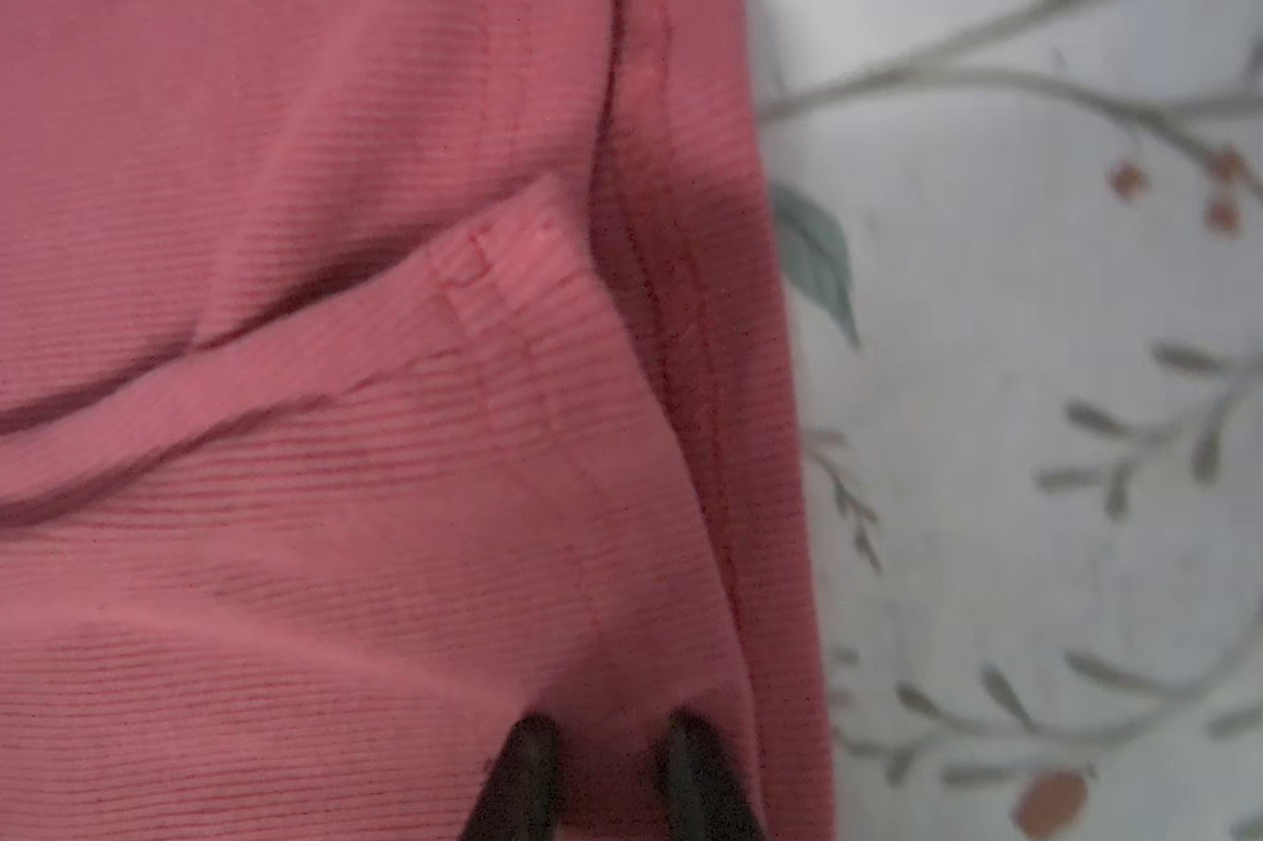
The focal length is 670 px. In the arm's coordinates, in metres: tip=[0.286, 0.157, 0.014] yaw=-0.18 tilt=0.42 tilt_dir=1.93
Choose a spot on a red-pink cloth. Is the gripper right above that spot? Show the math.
Red-pink cloth: pixel (230, 402)
Spot straight below the gripper: (607, 760)
Error right in the image ~ -0.052 m
Error up in the image ~ 0.047 m
Image right, in the arm's axes = (cos(yaw), sin(yaw)) = (cos(-0.18), sin(-0.18)) = (0.984, -0.179)
Image up, in the arm's axes = (-sin(yaw), cos(yaw)) = (0.179, 0.984)
Move = error right * image right + error up * image up = -0.052 * (0.984, -0.179) + 0.047 * (0.179, 0.984) = (-0.043, 0.056) m
Goal = tip + move = (0.286, 0.157) + (-0.043, 0.056) = (0.243, 0.213) m
Length of the move = sqrt((-0.043)**2 + 0.056**2) = 0.071 m
Lined up (within 0.02 m)? 0.071 >= 0.02, so no
